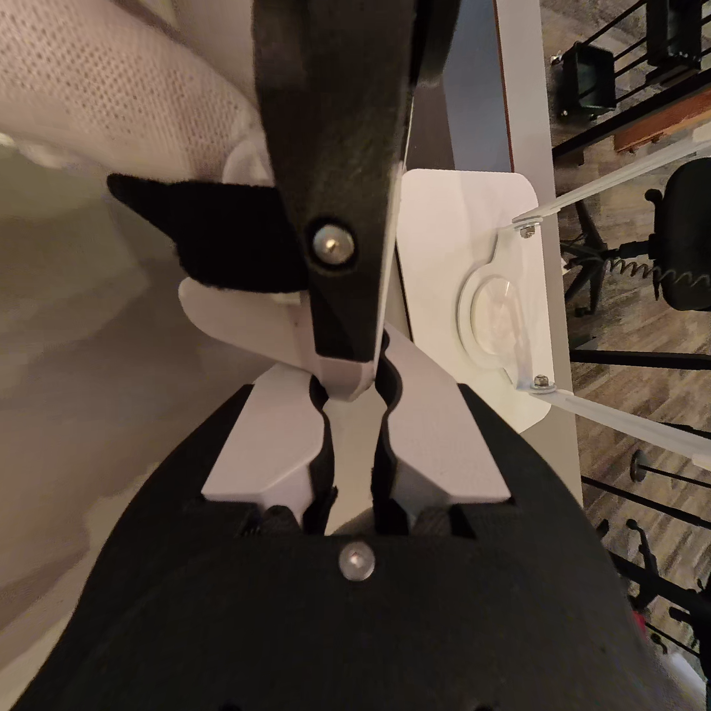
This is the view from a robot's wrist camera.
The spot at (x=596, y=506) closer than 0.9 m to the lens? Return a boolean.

False

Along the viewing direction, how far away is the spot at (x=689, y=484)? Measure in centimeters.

About 288.6 cm.

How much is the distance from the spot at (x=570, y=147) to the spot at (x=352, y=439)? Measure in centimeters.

About 185.4 cm.

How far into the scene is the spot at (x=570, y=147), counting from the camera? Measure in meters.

About 1.380 m.

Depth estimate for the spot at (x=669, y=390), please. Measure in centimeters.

About 251.0 cm.

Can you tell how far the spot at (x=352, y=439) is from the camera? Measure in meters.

About 0.195 m.

